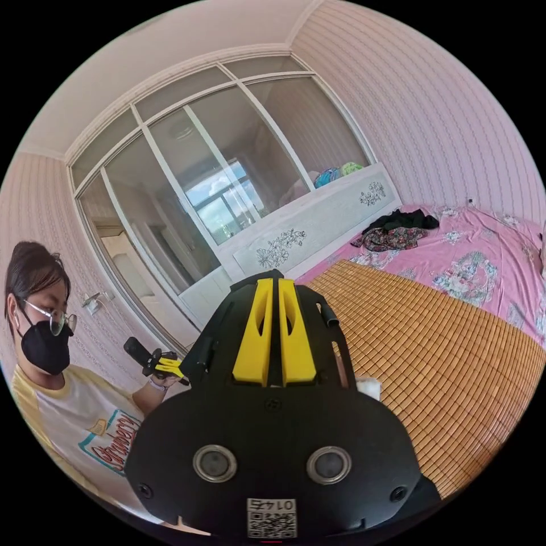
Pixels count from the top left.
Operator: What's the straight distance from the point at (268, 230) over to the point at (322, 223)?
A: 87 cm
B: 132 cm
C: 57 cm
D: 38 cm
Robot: D: 38 cm
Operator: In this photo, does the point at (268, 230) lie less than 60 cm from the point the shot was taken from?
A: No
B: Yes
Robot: A: No
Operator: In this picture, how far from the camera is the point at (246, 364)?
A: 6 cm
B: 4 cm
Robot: A: 6 cm
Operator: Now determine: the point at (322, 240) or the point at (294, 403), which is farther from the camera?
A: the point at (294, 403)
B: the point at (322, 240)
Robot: B: the point at (322, 240)
